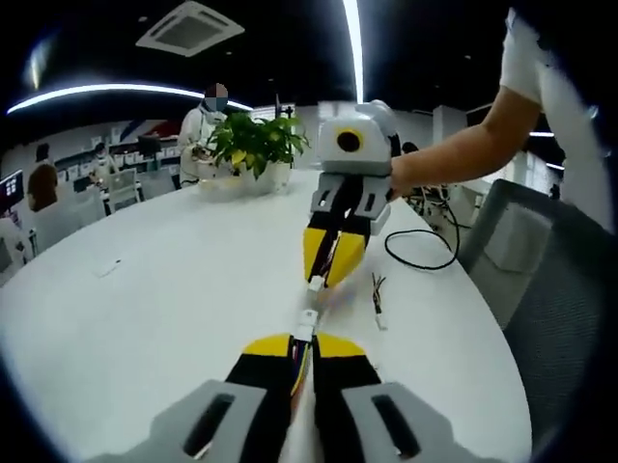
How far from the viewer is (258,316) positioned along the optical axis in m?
0.185

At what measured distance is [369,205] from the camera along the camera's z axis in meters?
0.187

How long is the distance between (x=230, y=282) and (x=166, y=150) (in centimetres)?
602.0

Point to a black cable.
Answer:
(425, 253)

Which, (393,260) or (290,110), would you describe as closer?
(393,260)

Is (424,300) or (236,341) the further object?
(424,300)

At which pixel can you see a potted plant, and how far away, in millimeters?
(253, 145), 612 millimeters

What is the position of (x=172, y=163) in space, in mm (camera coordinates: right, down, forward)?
(-3836, -2164, 4595)

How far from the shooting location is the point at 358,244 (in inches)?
6.38

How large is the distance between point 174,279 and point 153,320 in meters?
0.082

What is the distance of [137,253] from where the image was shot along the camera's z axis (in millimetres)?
292

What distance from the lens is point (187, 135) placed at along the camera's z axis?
45.18 inches

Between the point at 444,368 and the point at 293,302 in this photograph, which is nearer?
the point at 444,368

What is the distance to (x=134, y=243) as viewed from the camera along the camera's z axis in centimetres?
33.1

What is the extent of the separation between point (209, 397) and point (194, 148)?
1490mm

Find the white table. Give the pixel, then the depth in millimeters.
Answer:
(174, 280), 230 millimeters

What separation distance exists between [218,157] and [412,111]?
5.691 metres

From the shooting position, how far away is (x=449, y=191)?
3095mm

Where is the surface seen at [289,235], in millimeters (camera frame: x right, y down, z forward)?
(-32, -6, 373)

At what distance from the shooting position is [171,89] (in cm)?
255.6
